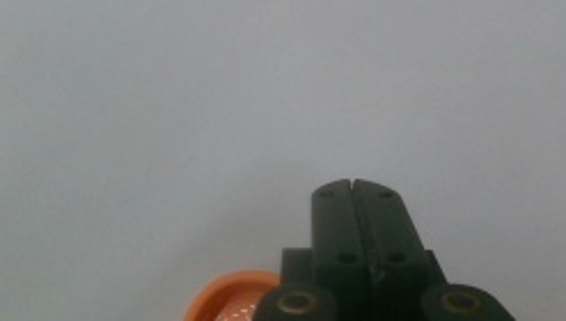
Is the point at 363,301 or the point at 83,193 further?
the point at 83,193

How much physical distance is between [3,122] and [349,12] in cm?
10.3

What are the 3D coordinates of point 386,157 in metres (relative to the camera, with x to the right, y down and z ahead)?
(0.028, -0.001, 0.133)

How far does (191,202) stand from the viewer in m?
0.126

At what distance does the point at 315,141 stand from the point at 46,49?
0.268 ft

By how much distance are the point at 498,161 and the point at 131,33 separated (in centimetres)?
11.1

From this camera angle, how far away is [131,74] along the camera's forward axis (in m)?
0.144

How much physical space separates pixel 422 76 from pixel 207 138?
64mm

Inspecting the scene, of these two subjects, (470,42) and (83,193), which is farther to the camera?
(470,42)

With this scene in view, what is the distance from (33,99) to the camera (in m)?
0.139

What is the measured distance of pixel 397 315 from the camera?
60 millimetres

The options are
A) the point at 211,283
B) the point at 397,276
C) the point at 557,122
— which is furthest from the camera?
the point at 557,122

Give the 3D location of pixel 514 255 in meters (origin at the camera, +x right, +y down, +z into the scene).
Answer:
(0.058, 0.024, 0.120)

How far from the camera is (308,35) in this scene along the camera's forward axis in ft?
0.496

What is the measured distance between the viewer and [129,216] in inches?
4.89

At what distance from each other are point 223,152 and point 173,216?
0.85 inches

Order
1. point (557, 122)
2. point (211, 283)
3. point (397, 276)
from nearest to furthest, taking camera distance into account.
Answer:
1. point (397, 276)
2. point (211, 283)
3. point (557, 122)

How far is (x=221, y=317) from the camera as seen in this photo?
0.370 feet

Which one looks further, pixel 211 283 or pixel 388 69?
pixel 388 69

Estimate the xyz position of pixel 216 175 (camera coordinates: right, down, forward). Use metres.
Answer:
(-0.017, 0.004, 0.130)

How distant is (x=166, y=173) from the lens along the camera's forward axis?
0.130m

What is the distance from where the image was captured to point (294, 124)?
137 mm

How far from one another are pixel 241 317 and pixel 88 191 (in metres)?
0.052
